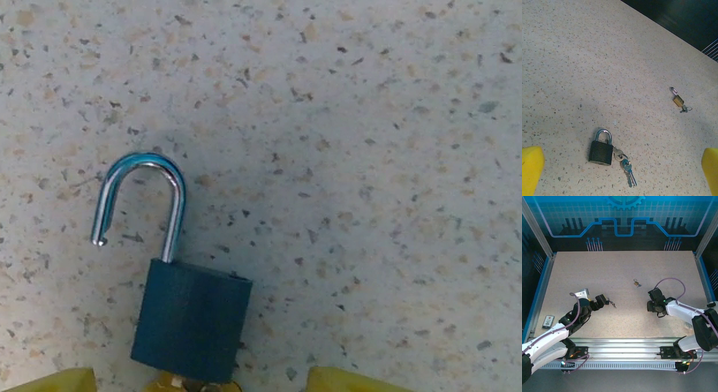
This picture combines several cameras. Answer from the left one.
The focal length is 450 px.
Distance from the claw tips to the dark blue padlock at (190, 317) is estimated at 0.6 in.
